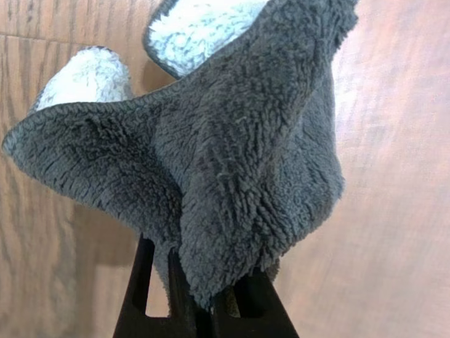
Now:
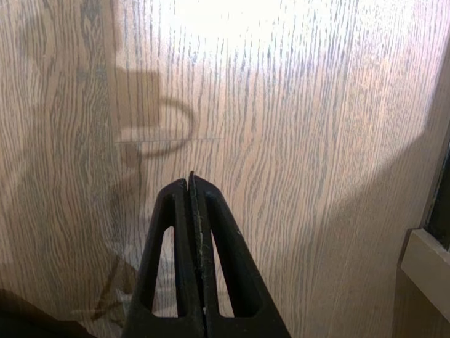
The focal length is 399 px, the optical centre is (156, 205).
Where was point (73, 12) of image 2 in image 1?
[40, 266]
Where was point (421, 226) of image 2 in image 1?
out of view
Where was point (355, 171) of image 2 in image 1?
out of view
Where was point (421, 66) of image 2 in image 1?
out of view
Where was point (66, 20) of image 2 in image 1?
[30, 273]
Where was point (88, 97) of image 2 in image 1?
out of view
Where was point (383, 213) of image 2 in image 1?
out of view
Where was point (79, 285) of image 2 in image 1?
out of view
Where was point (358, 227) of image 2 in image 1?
out of view
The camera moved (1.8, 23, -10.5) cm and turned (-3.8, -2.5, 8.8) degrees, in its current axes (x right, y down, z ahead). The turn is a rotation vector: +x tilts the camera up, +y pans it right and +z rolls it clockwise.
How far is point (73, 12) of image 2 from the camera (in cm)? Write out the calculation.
Match in image 1: (40, 266)
Lens distortion: small
With the camera's turn undone = (40, 266) rotated by (3.8, 2.5, -8.8) degrees = (68, 254)
Disparity in y = 254 − 12 = 242 px
Pixels from centre = 254 − 205 = 49 px
Depth = (focal length × move down − pixels from centre × move ahead) / disparity = (399 × 23 − 49 × (-10.5)) / 242 = (9177 − (-514.5)) / 242 = 9691.5 / 242 = 40.0 cm
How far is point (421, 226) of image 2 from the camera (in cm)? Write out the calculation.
Match in image 1: out of view, so can't triangulate
Depth ≈ 50.7 cm
